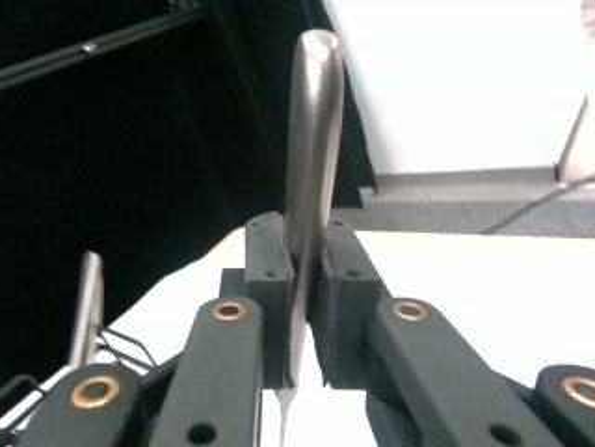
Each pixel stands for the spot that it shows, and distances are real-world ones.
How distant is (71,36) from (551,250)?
4.356 ft

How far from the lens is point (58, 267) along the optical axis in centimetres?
112.0

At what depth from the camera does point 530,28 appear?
4.856ft

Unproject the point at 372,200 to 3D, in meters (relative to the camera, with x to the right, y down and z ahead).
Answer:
(0.371, -0.117, 2.076)

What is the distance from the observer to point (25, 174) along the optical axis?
104.1 cm

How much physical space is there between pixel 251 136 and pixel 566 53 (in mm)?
1292

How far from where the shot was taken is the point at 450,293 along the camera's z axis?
1.307ft

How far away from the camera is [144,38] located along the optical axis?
127.6 cm

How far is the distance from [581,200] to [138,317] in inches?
62.31

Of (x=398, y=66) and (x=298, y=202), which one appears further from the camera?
(x=398, y=66)

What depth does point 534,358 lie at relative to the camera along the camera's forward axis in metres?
0.312

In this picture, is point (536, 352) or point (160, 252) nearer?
point (536, 352)

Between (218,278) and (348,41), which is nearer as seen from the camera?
(218,278)

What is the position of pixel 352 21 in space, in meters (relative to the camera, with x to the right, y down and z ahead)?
(0.233, -0.875, 1.774)

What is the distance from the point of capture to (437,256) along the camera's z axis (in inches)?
18.87

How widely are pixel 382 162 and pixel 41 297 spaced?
1.602 metres

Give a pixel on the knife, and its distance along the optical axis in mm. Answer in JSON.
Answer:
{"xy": [313, 140], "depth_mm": 76}

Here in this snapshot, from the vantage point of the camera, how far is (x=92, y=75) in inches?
46.70
